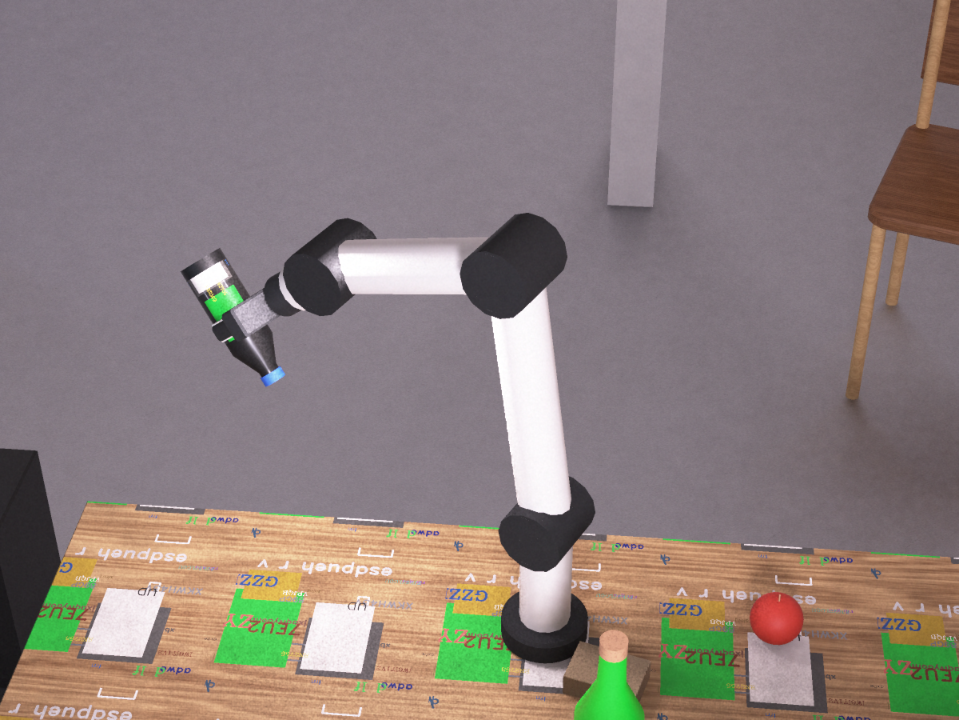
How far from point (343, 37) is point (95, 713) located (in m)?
3.24

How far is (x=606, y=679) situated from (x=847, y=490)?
5.576 ft

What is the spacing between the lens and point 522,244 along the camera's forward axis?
1.82m

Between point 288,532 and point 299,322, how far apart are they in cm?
154.0

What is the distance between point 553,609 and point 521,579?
55 mm

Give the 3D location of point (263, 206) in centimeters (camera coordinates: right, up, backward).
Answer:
(-54.3, 38.7, -421.9)

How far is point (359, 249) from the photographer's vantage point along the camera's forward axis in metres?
1.95

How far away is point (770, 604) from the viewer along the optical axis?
2117mm

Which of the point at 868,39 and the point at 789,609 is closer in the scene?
the point at 789,609

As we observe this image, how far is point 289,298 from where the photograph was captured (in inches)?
80.07

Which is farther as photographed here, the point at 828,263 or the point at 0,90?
the point at 0,90

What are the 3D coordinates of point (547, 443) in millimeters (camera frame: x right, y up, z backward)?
(79, -97, -1948)

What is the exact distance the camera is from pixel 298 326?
3801 mm

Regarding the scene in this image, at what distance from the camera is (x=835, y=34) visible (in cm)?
498.1

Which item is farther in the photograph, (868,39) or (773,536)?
(868,39)

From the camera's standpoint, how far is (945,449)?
11.306 ft

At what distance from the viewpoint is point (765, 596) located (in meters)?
2.13
